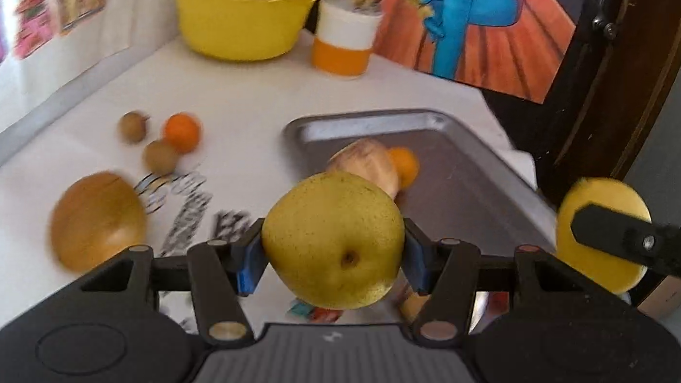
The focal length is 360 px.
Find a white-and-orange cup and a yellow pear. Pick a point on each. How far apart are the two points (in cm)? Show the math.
White-and-orange cup: pixel (345, 36), depth ≈ 43.5 cm
Yellow pear: pixel (334, 237), depth ≈ 11.4 cm
Difference in the image plane ≈ 16.1 cm
Depth difference = 43.5 - 11.4 = 32.1 cm
Distance = √(difference in the image plane² + depth difference²) = √(16.1² + 32.1²) = 35.9 cm
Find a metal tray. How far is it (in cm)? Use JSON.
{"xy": [466, 193], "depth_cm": 30.2}
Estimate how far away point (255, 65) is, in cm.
44.8
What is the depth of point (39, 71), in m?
0.215
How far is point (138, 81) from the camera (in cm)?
35.4
